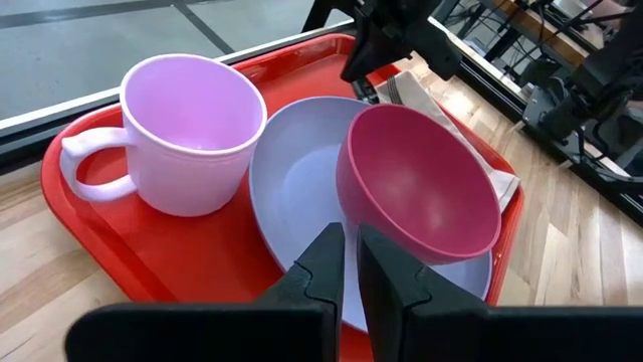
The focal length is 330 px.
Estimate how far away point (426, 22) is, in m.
0.32
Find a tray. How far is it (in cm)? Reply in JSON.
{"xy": [164, 254], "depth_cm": 23.4}
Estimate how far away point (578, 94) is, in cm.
55.5
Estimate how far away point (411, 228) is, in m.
0.31
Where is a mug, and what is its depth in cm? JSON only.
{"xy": [195, 114], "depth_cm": 25.4}
